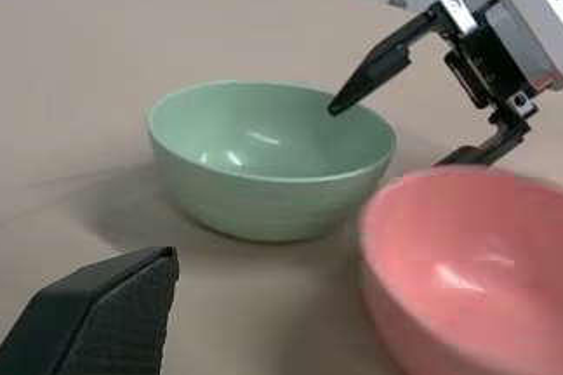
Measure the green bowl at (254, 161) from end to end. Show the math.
Real size ≈ 11.7 cm
Edges: (155, 157), (386, 167)
Size in pixels = √((386 − 155)² + (167 − 157)²) = 231 px
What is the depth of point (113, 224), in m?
0.365
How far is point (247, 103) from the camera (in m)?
0.425
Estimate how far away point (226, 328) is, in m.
0.301
